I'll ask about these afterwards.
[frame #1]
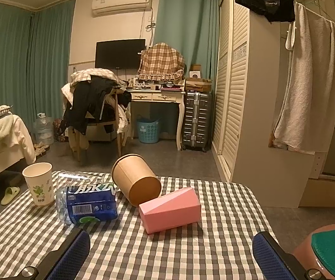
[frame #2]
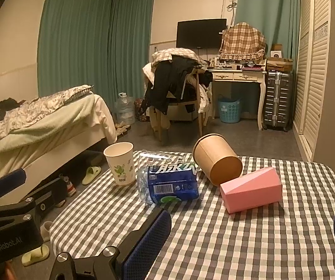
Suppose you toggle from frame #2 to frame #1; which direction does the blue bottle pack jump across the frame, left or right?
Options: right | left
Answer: left
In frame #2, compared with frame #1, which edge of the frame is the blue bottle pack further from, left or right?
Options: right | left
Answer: left
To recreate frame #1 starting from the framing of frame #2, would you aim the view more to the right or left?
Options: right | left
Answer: right
